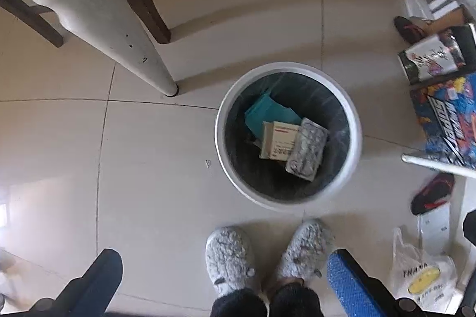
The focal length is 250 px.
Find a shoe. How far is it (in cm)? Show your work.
Position in the image: (229, 255)
Edges: (206, 267), (253, 256)
Size in pixels = √((253 − 206)² + (267 − 256)²) = 48 px
Real size ≈ 12.5 cm
Distance from the camera = focal length × real size ÷ size in pixels = 250 × 12.5 ÷ 48 = 65.1 cm
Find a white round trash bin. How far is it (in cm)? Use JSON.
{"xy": [303, 88], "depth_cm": 43.4}
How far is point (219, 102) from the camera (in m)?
0.653
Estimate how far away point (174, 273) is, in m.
0.700
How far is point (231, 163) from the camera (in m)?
0.407
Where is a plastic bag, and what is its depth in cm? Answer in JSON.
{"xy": [424, 278], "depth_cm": 59.1}
